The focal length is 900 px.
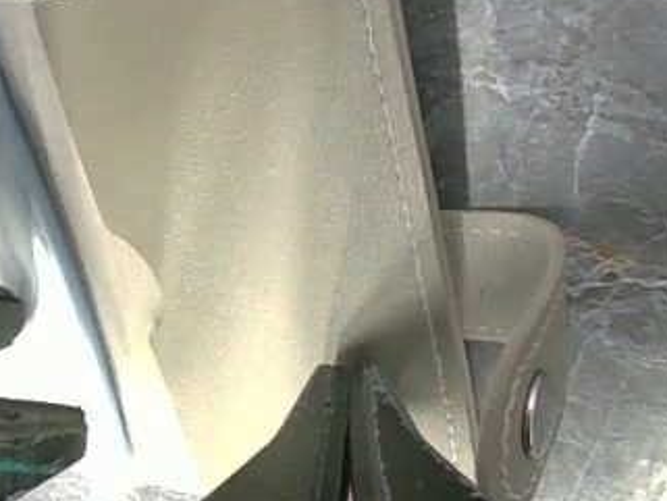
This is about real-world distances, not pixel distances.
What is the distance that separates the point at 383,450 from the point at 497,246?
0.135 feet

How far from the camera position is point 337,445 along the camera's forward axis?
10.6 centimetres

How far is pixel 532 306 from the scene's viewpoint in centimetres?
12.8

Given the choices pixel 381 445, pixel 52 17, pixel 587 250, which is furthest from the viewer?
pixel 52 17

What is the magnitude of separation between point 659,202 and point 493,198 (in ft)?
0.07

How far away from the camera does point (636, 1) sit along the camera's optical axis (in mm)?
109

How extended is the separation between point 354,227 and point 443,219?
14mm

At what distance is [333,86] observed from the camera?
5.11 inches

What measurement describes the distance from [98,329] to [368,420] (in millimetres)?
83

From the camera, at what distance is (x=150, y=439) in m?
0.19

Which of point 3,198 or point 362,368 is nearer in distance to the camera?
point 362,368

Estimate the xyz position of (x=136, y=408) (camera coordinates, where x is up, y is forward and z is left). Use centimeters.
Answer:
(-3.2, 18.4, 4.0)

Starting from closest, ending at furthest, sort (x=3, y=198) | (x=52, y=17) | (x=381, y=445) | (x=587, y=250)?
(x=381, y=445) < (x=587, y=250) < (x=52, y=17) < (x=3, y=198)

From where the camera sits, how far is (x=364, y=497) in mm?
89

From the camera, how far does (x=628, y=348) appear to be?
130mm

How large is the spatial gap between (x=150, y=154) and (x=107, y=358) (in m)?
0.05

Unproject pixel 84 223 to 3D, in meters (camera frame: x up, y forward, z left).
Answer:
(0.005, 0.166, 0.045)

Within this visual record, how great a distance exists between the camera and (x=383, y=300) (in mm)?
141

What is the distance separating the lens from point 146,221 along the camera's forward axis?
0.16 m

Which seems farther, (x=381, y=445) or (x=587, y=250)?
(x=587, y=250)

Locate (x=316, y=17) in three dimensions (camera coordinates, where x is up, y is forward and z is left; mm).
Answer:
(32, 127, 2)

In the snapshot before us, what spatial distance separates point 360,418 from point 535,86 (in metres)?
0.05
